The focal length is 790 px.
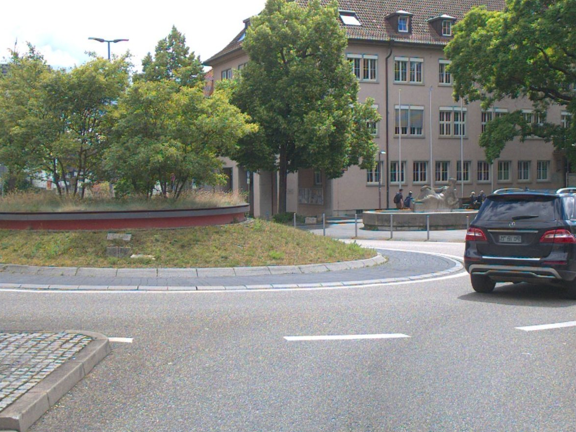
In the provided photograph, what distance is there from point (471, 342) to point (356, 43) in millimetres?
47052

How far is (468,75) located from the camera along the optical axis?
49.0m

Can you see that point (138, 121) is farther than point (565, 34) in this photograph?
No

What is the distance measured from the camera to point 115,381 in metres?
6.65

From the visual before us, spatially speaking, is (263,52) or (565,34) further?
(565,34)

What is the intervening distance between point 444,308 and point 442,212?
2531 cm

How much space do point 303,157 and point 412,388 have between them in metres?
36.4

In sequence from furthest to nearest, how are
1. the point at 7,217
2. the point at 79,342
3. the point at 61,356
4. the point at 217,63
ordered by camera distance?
the point at 217,63, the point at 7,217, the point at 79,342, the point at 61,356

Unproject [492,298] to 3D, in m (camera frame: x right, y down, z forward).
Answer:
(3.35, 1.28, 12.95)

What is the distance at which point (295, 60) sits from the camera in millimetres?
43619

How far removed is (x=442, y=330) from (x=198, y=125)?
10.3 metres

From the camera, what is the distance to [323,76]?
4365 cm

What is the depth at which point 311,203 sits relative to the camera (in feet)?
189

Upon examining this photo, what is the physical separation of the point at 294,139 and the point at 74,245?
26292 millimetres

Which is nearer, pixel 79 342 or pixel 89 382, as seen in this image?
pixel 89 382

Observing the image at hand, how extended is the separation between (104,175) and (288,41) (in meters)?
24.0

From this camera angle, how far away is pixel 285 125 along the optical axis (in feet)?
137

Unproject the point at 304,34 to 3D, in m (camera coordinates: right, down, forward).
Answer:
(0.86, -9.21, 42.02)

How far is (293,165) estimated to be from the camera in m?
47.5

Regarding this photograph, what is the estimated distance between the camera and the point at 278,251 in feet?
58.7

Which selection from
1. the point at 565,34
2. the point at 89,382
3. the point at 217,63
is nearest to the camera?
the point at 89,382

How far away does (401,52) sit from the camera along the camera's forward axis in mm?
55842

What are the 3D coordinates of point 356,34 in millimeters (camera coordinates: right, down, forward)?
(4732, -11966, 54408)
